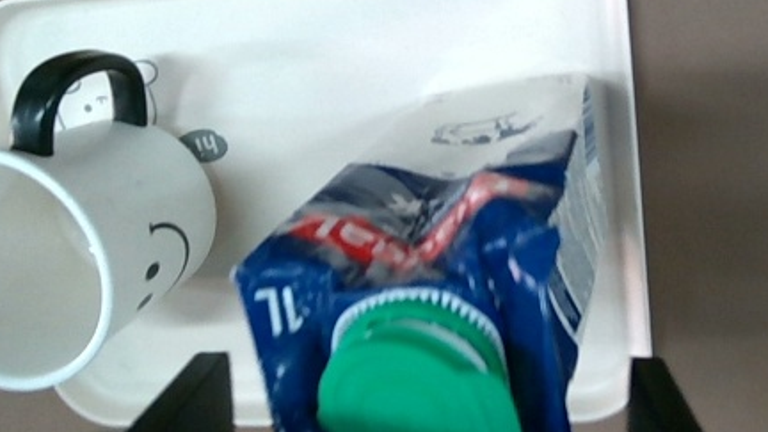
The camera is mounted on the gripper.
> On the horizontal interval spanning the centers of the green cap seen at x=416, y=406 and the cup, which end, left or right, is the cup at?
left
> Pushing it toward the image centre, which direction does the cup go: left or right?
right
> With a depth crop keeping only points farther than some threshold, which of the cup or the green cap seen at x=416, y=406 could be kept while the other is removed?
the cup
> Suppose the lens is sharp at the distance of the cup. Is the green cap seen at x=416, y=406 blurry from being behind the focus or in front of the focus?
in front of the focus
